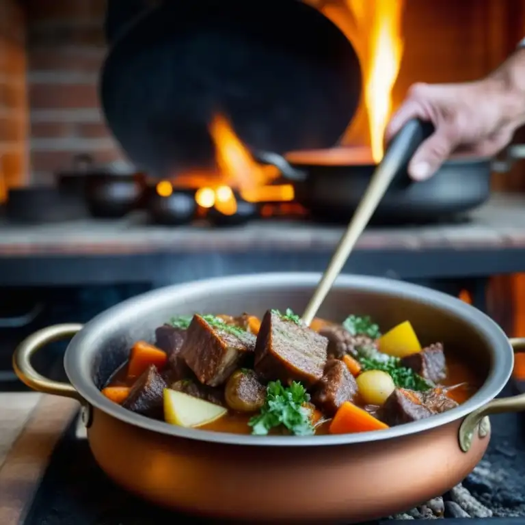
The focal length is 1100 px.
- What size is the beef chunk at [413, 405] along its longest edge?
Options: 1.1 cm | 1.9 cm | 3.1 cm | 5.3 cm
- 5.3 cm
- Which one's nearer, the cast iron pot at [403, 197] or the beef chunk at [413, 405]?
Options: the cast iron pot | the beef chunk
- the beef chunk
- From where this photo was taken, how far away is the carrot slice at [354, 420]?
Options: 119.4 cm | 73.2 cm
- 73.2 cm
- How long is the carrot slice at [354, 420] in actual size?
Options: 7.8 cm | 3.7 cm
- 3.7 cm
